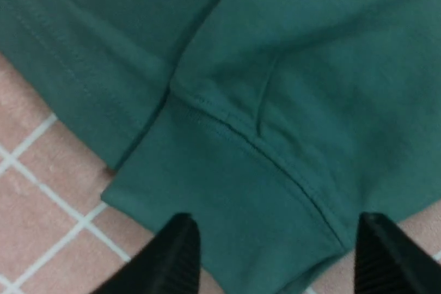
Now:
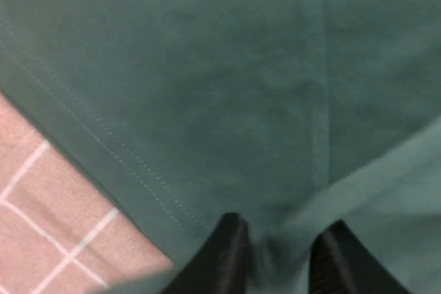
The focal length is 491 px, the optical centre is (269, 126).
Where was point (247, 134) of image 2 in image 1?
out of view
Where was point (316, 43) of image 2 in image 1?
out of view
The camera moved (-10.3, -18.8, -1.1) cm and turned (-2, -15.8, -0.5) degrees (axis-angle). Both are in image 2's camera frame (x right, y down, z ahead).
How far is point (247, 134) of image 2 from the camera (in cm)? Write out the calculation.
Match in image 1: out of view, so can't triangulate
Depth: about 17.8 cm
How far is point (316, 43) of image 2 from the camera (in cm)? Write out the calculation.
Match in image 1: out of view, so can't triangulate
Depth: about 16.2 cm
